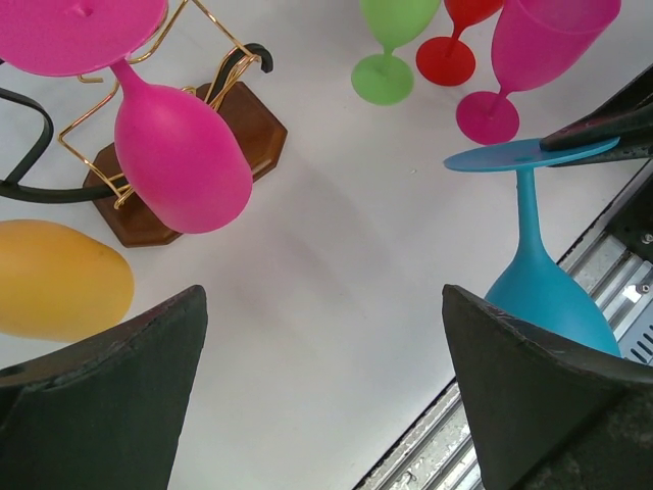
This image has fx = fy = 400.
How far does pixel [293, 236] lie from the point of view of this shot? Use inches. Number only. 16.8
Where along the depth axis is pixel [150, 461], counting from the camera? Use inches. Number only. 4.0
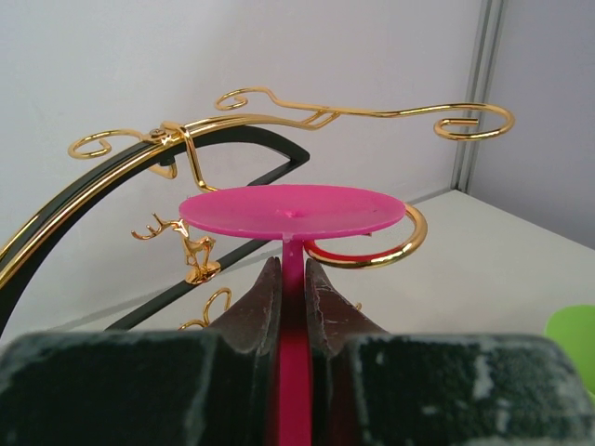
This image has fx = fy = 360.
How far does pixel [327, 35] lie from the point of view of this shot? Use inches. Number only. 19.7
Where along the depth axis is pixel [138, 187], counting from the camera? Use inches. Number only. 18.2
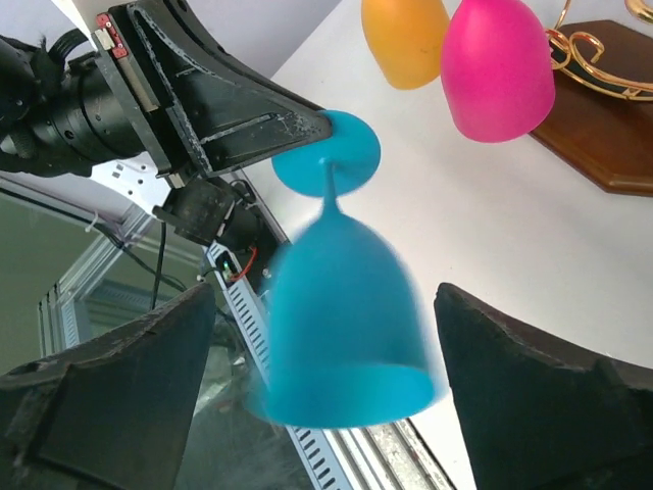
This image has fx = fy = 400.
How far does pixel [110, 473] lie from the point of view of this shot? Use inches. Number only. 3.1
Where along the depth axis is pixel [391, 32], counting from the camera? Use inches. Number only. 14.3
